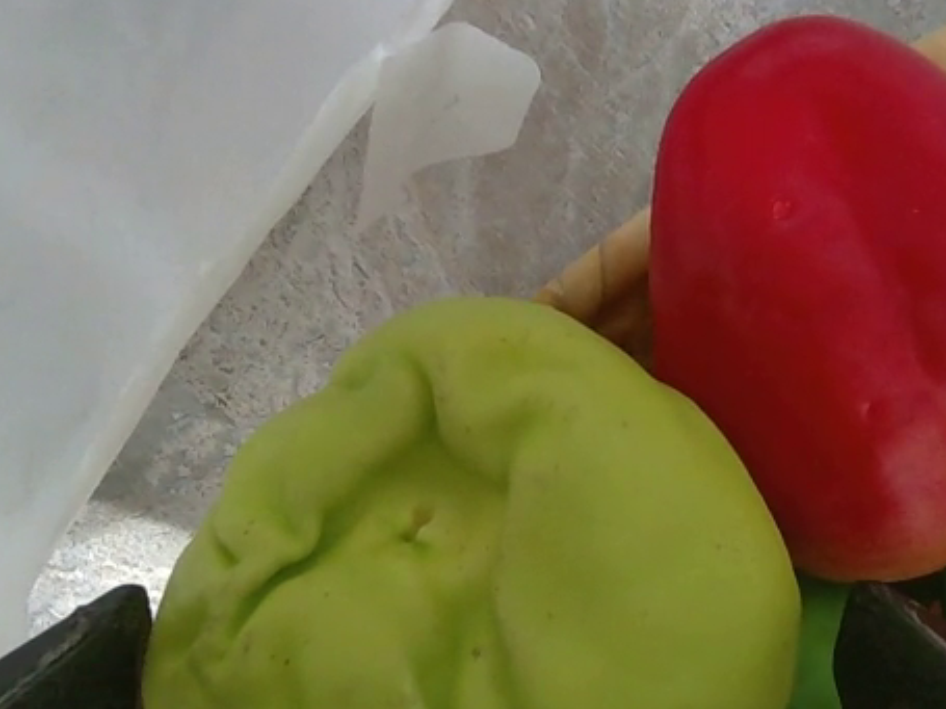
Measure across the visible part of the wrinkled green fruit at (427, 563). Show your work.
Real size ≈ 6.2 cm
Endpoints: (177, 563), (791, 563)
Apparent size = 791 − 177 = 614 px
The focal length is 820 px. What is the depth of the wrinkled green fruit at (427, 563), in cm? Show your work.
Distance from the camera = focal length × real size / apparent size = 820 × 6.2 / 614 = 8.3 cm
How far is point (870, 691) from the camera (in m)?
0.09
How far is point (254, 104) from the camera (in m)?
0.17
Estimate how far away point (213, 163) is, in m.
0.17
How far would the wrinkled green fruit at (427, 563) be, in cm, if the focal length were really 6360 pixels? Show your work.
Distance from the camera = focal length × real size / apparent size = 6360 × 6.2 / 614 = 64.2 cm
